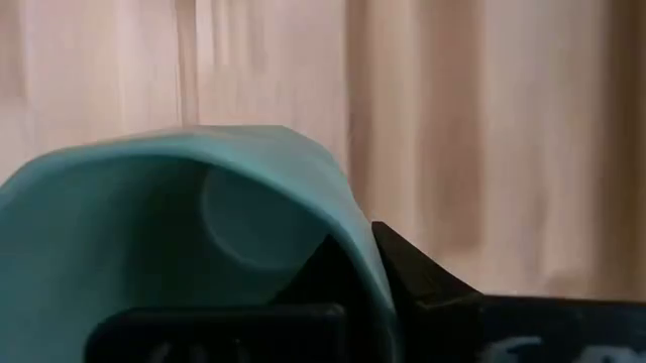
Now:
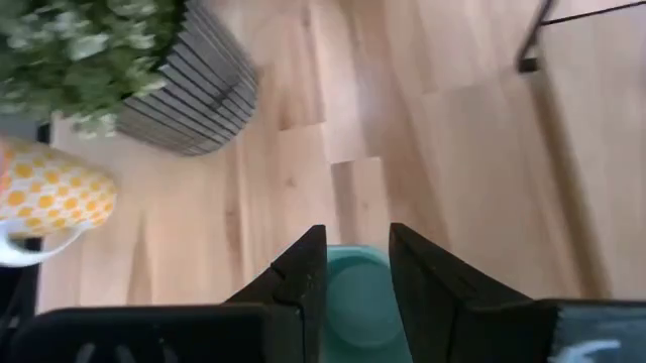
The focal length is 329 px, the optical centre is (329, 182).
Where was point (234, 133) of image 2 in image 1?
out of view
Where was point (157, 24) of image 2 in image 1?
out of view
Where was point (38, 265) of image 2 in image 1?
out of view
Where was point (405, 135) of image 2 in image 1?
out of view
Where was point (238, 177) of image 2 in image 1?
out of view
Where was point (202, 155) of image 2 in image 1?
out of view
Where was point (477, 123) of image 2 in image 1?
out of view
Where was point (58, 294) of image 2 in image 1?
out of view
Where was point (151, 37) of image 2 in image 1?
out of view
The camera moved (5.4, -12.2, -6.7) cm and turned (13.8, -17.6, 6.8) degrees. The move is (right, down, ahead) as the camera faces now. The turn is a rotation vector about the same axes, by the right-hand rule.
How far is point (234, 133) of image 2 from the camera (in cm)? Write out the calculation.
Same point in image 1: out of view, so can't triangulate
Depth by eye: about 30.8 cm
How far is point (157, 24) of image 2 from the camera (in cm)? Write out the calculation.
Same point in image 1: out of view, so can't triangulate
Depth by eye: about 18.3 cm
